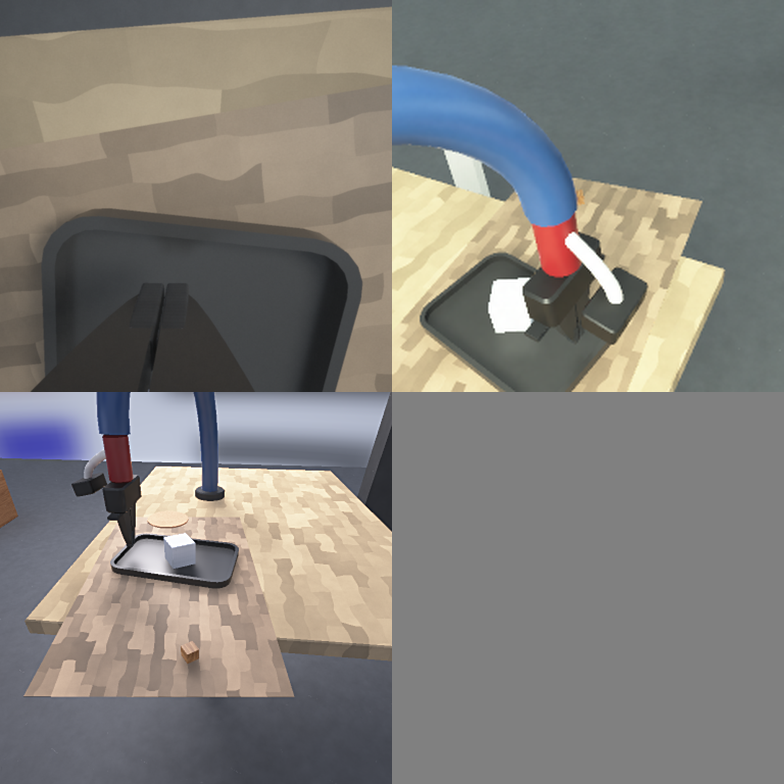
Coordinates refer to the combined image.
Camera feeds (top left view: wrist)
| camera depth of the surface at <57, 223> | 5.2 in |
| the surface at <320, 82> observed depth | 4.6 in |
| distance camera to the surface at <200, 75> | 4.6 in |
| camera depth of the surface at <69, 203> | 5.1 in |
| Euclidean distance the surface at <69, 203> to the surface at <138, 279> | 2.1 in |
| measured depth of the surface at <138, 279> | 5.3 in |
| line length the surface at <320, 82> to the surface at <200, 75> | 2.1 in |
